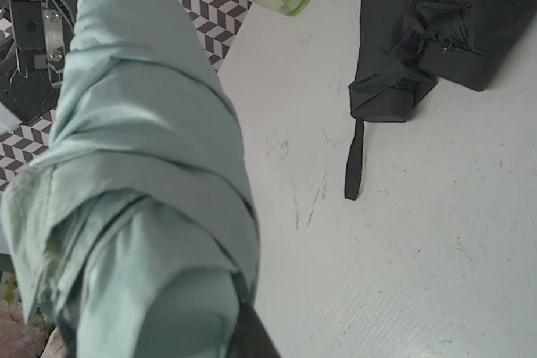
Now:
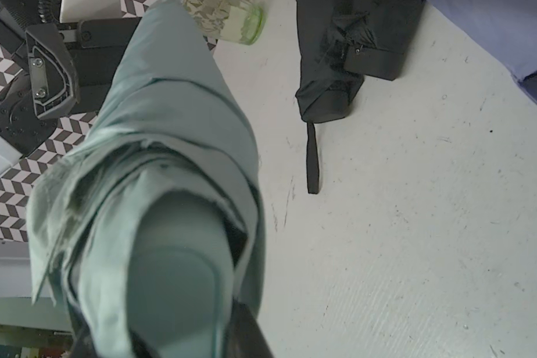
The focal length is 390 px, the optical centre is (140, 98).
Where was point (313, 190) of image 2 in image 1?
[351, 196]
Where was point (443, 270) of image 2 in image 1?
[513, 326]
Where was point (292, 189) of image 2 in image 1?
[323, 188]
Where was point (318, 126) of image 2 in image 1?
[369, 125]
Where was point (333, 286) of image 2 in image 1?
[360, 306]
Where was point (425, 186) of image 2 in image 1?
[503, 224]
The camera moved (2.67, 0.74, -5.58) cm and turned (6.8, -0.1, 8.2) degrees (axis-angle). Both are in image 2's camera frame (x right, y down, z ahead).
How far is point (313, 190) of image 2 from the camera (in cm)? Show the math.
Match in image 1: (351, 196)
Lens distortion: small, but non-square pixels can throw off triangulation
Depth ~ 39.4 cm
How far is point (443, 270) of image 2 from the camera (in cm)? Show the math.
Match in image 1: (513, 326)
Lens distortion: small, but non-square pixels can throw off triangulation
Depth ~ 26.7 cm
